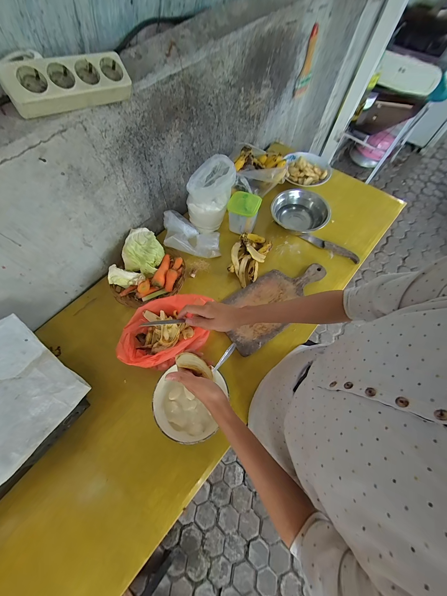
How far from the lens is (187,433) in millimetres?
500

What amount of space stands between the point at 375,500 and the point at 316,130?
141.8 cm

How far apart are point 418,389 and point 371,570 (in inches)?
5.75

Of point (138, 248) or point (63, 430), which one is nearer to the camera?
point (63, 430)

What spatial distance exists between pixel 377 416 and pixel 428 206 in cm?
245.7

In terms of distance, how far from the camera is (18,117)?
37.1cm

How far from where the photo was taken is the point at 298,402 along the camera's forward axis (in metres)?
0.33

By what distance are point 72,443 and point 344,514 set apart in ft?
1.90

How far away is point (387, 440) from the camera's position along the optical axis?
0.637 ft

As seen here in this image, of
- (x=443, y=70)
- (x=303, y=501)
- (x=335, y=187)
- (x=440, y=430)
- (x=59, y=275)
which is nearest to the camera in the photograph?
(x=440, y=430)

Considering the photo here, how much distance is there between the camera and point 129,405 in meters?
0.56

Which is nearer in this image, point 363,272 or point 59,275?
point 59,275

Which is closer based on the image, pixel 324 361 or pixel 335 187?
pixel 324 361

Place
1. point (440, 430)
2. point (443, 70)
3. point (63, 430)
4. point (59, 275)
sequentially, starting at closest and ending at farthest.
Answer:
point (440, 430) → point (63, 430) → point (59, 275) → point (443, 70)

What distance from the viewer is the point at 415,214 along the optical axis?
1.81 m

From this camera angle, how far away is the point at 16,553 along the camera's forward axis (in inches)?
17.37

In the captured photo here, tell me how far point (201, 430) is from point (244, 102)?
0.99 m

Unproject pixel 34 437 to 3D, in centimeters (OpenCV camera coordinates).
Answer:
(-36.4, 26.8, 42.4)

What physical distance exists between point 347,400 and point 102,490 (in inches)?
22.21

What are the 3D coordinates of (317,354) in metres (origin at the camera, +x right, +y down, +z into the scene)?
(0.176, 0.106, 0.414)

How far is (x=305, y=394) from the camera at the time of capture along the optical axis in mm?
324

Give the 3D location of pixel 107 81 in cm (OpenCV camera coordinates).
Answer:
(-20.8, -38.9, 39.6)

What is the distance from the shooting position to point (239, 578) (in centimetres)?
96.0
